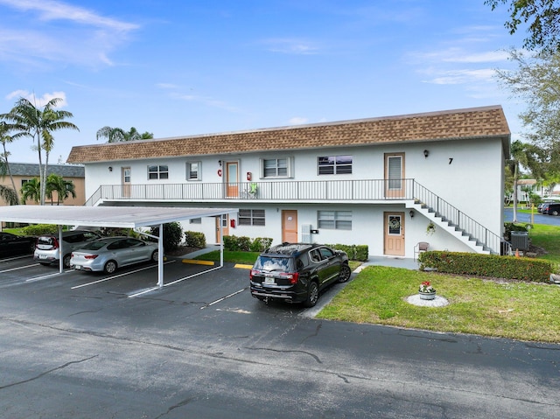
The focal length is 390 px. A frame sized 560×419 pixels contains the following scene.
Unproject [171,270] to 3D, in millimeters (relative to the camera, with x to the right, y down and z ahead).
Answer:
(-4794, 2695, 17016)

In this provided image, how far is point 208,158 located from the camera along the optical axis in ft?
77.4

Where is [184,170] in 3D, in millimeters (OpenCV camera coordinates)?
(-6036, -2480, 24359)

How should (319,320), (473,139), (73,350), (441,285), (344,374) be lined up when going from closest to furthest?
(344,374)
(73,350)
(319,320)
(441,285)
(473,139)

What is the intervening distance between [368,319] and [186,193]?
16442 millimetres

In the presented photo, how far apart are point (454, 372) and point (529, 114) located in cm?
2557

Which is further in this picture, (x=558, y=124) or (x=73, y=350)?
(x=558, y=124)

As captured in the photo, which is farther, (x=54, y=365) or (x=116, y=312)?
(x=116, y=312)

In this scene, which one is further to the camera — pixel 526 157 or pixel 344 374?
pixel 526 157

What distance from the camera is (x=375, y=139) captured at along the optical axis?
1825 cm

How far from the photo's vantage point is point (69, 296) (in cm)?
1300

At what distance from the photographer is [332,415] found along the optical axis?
5.64 m

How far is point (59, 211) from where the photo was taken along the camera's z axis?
66.8 ft

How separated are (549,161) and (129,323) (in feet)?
108

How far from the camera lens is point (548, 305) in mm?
10836

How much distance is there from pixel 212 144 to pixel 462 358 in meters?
18.1

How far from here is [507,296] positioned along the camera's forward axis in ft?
38.7

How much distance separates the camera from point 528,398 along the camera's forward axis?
6113 mm

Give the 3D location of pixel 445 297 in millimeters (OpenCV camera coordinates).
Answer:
(5099, 2718, 11891)

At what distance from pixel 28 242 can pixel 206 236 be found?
976 centimetres

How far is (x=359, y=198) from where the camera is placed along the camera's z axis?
19.3 metres

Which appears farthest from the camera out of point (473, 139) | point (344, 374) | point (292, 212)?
point (292, 212)

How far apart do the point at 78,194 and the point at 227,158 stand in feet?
81.7
